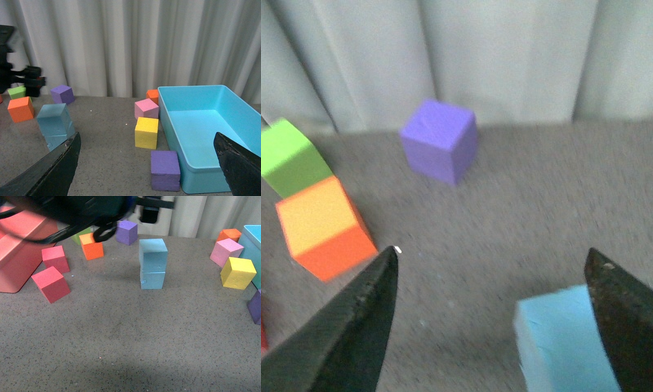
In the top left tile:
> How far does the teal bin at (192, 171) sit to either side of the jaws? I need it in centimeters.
right by 10.4 centimeters
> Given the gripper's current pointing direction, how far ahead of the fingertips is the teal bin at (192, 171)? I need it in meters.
0.114 meters
